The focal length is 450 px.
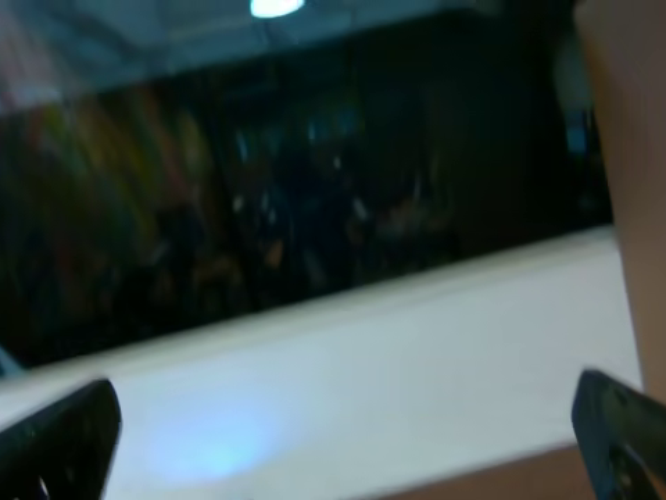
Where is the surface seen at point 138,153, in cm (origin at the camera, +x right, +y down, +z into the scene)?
(-61.4, -30.4, 141.9)

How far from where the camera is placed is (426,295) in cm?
77.1

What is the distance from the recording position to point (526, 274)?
776 millimetres

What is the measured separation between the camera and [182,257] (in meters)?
1.46

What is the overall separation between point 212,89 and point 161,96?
16.1 cm

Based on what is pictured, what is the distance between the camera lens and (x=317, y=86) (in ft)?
4.61

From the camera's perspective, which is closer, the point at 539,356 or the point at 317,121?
the point at 539,356

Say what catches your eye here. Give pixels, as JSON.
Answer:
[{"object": "white band", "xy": [383, 363]}, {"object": "dark glossy panel", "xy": [274, 209]}]

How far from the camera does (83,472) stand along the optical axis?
82 mm

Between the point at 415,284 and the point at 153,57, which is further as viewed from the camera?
the point at 153,57

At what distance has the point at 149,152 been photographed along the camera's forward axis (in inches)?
55.90

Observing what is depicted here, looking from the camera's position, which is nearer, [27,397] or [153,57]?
[27,397]

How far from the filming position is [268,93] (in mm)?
1405

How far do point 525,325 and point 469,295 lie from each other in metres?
0.12

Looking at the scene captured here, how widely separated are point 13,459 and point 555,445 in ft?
3.15

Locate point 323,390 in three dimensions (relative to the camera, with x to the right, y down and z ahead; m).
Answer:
(-0.016, 0.246, 0.789)

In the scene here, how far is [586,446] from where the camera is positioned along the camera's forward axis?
9.0 centimetres

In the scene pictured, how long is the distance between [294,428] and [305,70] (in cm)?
105.9
